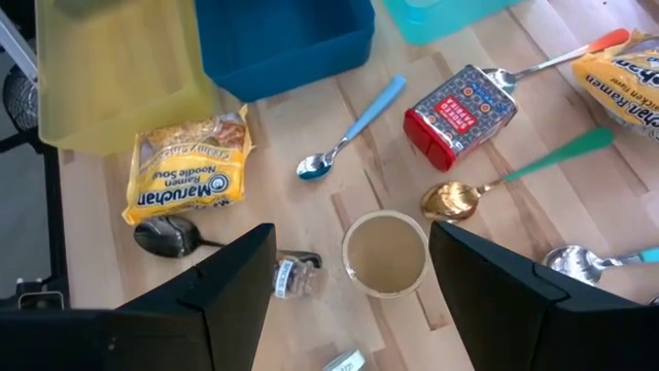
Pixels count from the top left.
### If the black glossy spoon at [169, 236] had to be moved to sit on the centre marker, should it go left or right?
right

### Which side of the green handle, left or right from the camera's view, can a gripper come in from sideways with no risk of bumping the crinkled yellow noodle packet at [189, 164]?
right

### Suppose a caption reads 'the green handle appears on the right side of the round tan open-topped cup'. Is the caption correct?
yes

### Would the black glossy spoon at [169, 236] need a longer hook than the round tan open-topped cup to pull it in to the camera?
yes

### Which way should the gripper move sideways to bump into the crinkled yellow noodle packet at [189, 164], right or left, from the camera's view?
left

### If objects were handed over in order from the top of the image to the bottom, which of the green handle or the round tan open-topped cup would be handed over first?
the green handle

